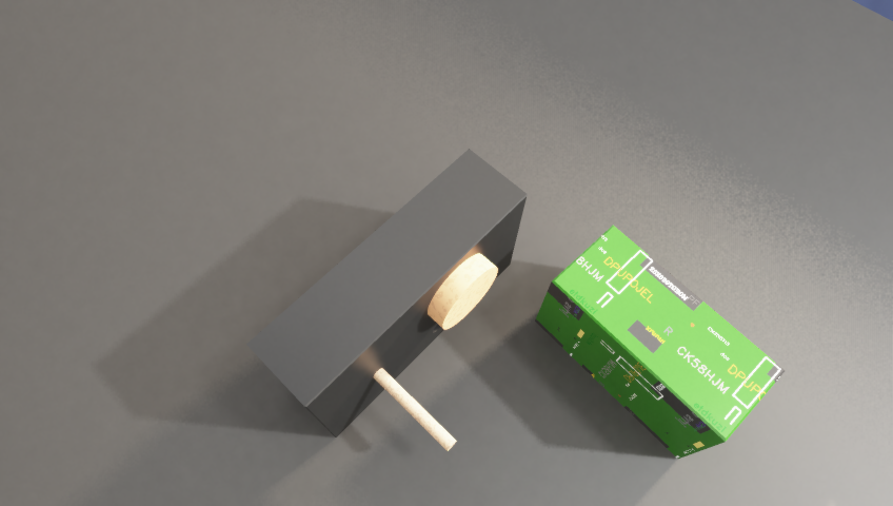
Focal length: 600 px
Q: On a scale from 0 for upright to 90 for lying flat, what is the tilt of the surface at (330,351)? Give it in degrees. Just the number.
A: 90
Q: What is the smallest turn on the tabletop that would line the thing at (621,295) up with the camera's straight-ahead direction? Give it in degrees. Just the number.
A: 44
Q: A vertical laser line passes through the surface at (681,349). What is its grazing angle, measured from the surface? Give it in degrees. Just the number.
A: 90
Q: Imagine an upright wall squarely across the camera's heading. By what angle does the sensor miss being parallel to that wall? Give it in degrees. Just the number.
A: 64
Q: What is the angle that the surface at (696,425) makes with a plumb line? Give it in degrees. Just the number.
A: 0
